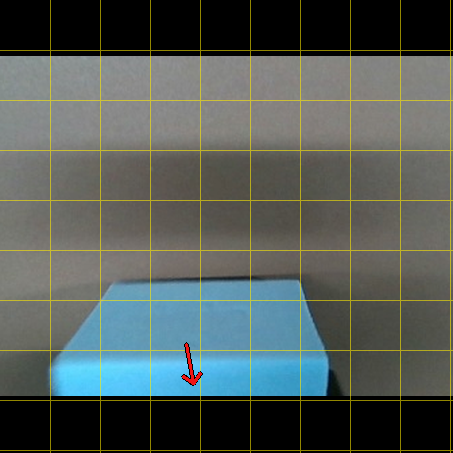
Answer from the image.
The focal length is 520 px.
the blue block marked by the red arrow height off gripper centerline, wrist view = up 24 mm
